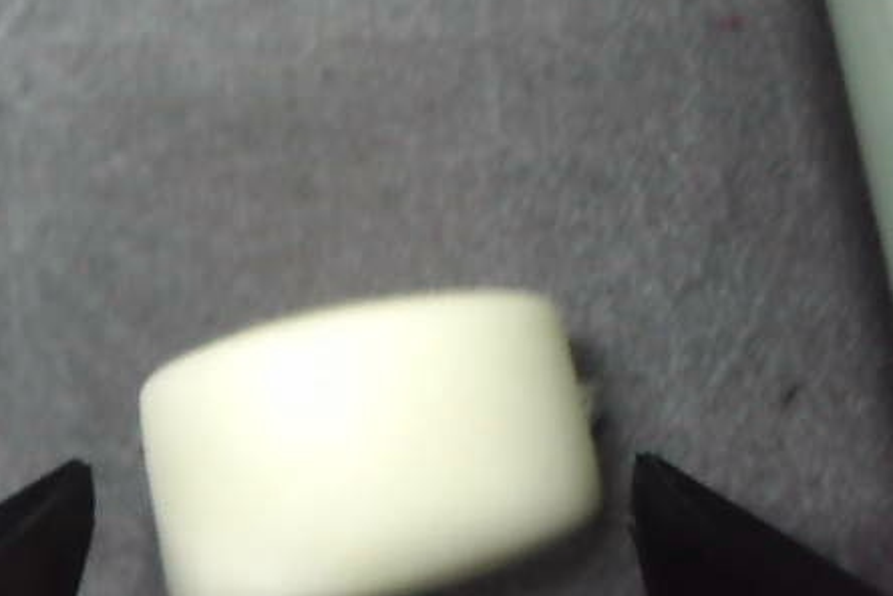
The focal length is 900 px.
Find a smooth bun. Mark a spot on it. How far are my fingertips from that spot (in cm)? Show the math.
Where the fingertips would meet: at (369, 488), depth ≈ 12.3 cm
Smooth bun: at (371, 452), depth ≈ 11.4 cm
Ahead = object depth − fingertip depth = 11.4 − 12.3 = -0.9 cm
Right of the fingertips ≈ 0.0 cm
Down from the fingertips ≈ -0.7 cm
Total distance = √(ahead² + right² + down²) = √((-0.9)² + 0.0² + (-0.7)²) = 1.1 cm
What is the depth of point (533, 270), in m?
0.16
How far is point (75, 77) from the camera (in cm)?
16.2
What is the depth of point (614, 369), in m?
0.15
